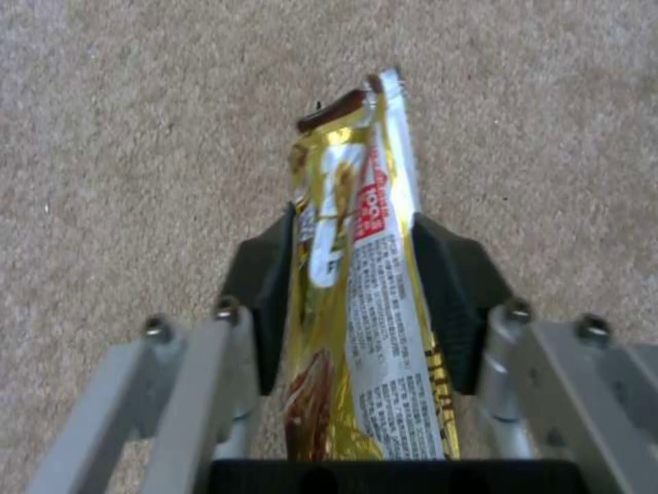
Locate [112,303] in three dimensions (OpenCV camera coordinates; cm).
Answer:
(-9.6, 1.9, 14.4)

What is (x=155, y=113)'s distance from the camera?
0.499ft

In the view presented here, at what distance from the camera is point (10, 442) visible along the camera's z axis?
13.9 cm

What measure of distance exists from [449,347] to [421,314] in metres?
0.023

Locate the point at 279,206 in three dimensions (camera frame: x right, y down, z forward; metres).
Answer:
(-0.023, -0.014, 0.148)

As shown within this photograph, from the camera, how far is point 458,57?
15.1 centimetres

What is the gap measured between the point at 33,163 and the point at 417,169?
17.5cm

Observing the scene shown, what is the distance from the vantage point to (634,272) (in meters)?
0.144

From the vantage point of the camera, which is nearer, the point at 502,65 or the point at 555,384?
the point at 555,384

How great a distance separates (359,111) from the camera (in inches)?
5.02

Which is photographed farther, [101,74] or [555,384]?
[101,74]

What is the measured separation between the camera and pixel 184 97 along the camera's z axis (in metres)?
0.152

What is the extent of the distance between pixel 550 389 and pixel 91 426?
0.089 meters

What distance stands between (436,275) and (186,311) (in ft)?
0.344

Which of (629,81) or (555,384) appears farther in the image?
(629,81)

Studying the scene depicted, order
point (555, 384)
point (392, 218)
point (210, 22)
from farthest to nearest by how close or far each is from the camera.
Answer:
point (210, 22) > point (392, 218) > point (555, 384)

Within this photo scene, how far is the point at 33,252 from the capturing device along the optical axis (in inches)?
5.72

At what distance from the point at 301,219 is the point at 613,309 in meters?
0.138

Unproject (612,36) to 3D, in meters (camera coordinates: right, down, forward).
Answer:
(0.129, -0.073, 0.150)

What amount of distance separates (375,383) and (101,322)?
0.393 ft

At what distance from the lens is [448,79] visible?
5.90 inches

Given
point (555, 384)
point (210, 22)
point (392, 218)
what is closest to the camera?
point (555, 384)

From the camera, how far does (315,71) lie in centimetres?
15.2
